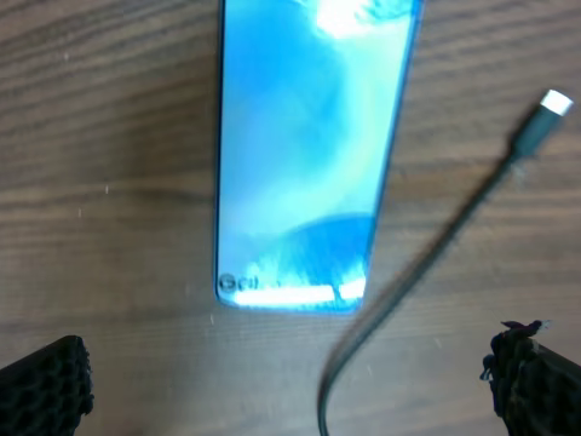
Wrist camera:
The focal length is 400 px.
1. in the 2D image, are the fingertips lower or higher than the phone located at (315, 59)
lower
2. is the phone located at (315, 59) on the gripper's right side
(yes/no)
yes
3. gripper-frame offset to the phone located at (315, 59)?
right 1.5 centimeters; up 6.0 centimeters; forward 9.6 centimeters
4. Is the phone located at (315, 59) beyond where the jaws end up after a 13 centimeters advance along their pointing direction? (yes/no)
no
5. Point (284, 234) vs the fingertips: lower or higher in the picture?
higher
